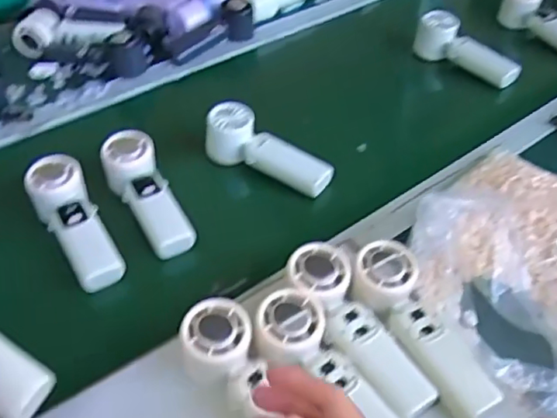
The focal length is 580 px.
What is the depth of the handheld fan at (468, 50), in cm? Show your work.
Edges: (417, 28), (521, 68)
Actual size ≈ 16.9 cm
Apparent size = sqrt((521 - 417)^2 + (68 - 28)^2) = 111 px
Depth = focal length * actual size / apparent size = 580 * 16.9 / 111 = 88.3 cm
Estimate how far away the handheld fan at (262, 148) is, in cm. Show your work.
Edges: (206, 116), (318, 196)
Actual size ≈ 16.4 cm
Apparent size = sqrt((318 - 206)^2 + (196 - 116)^2) = 138 px
Depth = focal length * actual size / apparent size = 580 * 16.4 / 138 = 68.9 cm
